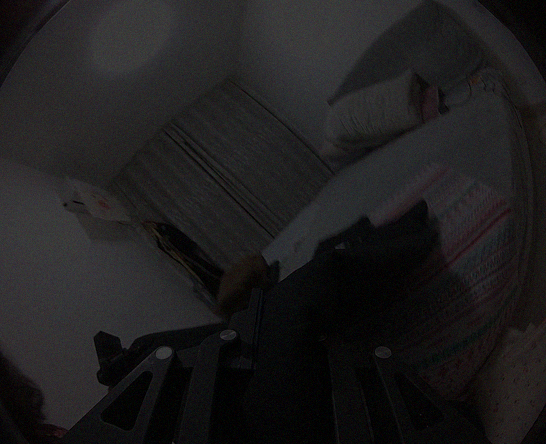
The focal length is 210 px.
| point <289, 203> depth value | 2.8 m |
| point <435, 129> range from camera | 0.7 m |
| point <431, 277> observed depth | 0.3 m |
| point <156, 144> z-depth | 2.4 m |
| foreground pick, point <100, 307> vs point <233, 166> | point <100, 307> |
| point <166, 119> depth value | 2.4 m |
